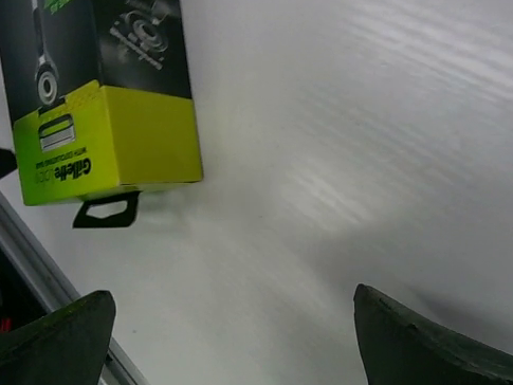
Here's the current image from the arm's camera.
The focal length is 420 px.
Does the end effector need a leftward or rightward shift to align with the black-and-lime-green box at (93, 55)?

left

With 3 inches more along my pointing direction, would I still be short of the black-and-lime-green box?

yes

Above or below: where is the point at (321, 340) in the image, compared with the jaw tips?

below

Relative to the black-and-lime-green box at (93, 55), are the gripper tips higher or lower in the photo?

lower

